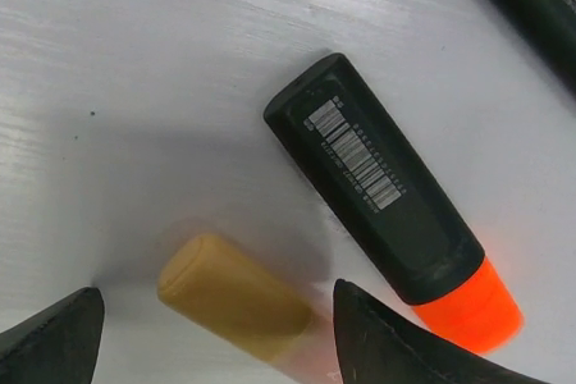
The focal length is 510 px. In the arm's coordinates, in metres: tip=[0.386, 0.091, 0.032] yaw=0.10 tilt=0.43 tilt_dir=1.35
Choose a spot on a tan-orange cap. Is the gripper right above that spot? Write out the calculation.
Tan-orange cap: at (233, 295)
Spot straight below the gripper: (216, 294)
Offset right in the image ≈ 0.004 m
Offset up in the image ≈ 0.008 m
Image right, in the arm's axes = (cos(yaw), sin(yaw)) = (cos(0.10), sin(0.10)) = (0.995, 0.100)
Image up, in the arm's axes = (-sin(yaw), cos(yaw)) = (-0.100, 0.995)
Move = offset right × image right + offset up × image up = 0.004 × (0.995, 0.100) + 0.008 × (-0.100, 0.995) = (0.003, 0.008) m
New position = tip + move = (0.386, 0.091) + (0.003, 0.008) = (0.389, 0.099) m
Length of the move = √(0.003² + 0.008²) = 0.009 m
Lined up (within 0.02 m)? 0.009 < 0.02, so yes
